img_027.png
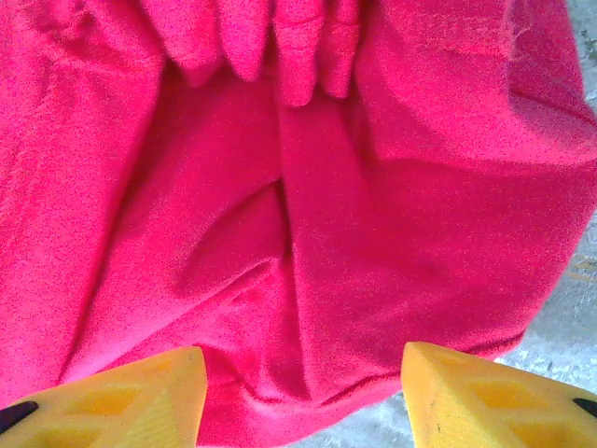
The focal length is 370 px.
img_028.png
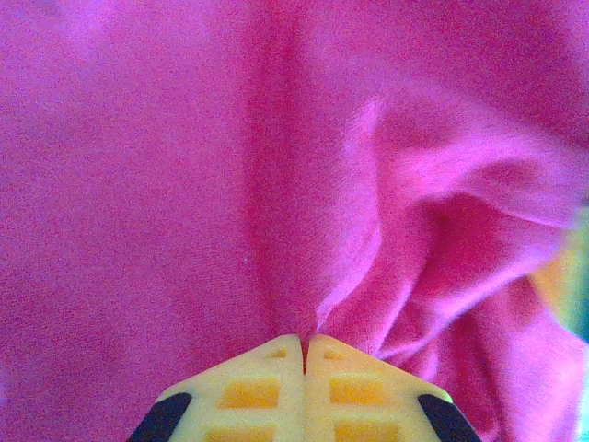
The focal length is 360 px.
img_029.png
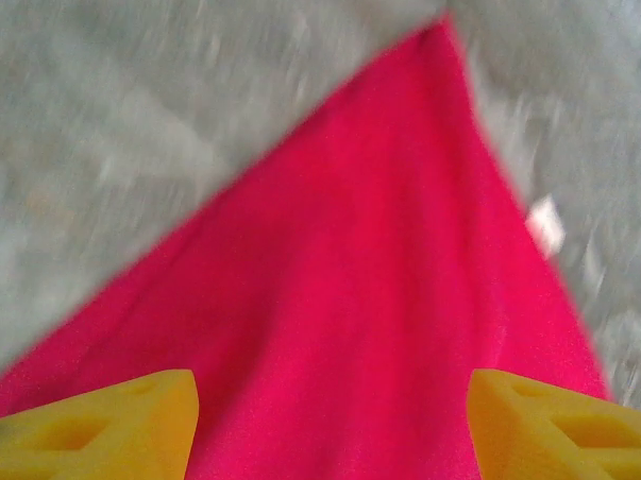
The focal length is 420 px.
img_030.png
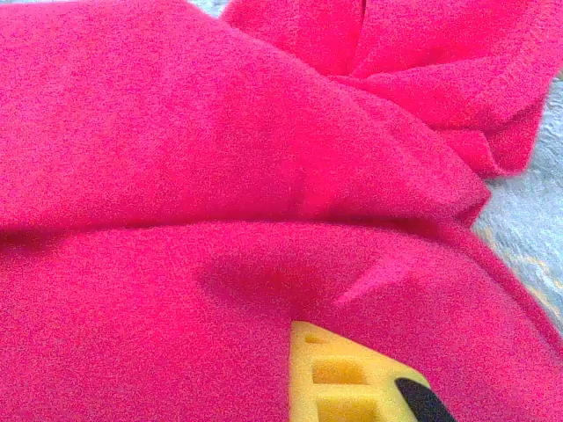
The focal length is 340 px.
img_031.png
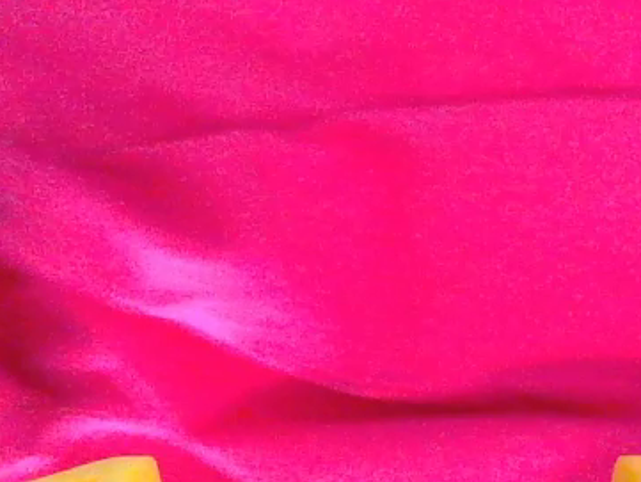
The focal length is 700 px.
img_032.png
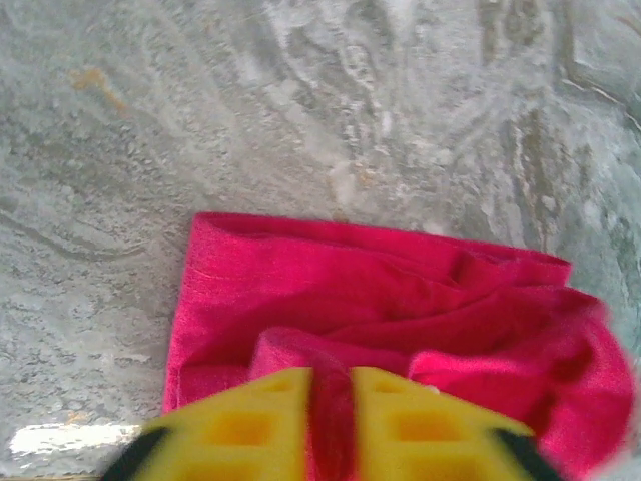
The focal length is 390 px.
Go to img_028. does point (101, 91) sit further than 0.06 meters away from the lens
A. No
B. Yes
B.

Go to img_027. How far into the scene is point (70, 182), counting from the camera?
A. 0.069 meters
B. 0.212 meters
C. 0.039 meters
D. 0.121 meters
D.

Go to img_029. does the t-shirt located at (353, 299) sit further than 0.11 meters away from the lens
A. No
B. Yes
B.

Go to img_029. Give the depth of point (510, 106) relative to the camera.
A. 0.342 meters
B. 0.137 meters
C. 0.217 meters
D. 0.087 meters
C.

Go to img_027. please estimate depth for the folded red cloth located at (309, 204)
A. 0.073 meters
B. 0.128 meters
B.

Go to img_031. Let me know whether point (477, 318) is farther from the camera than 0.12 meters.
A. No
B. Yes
B.

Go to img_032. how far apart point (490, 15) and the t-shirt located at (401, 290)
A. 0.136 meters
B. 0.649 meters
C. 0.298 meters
A.

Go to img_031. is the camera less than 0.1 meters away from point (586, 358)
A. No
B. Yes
A.

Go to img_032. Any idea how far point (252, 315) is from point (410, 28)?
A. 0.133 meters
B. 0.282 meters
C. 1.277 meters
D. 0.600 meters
A.

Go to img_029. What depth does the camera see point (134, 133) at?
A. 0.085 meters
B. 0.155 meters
B.

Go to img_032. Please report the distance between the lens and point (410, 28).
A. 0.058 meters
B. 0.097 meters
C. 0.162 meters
C.

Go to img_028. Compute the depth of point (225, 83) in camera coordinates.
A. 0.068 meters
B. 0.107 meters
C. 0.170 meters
B.

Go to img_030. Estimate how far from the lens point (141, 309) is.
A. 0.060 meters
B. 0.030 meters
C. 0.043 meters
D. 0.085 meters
A.

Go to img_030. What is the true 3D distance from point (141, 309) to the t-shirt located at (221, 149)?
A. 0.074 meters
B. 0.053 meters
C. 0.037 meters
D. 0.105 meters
C.

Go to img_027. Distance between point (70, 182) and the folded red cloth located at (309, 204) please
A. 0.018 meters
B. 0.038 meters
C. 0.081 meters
C.

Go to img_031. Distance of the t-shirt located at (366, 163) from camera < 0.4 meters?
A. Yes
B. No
A.

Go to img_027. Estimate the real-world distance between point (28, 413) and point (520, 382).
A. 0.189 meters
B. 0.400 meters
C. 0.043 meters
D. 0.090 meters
D.

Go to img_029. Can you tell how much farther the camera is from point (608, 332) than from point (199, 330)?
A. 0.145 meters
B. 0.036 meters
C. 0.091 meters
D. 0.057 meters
C.

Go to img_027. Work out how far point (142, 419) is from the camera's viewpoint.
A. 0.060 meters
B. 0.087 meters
A.

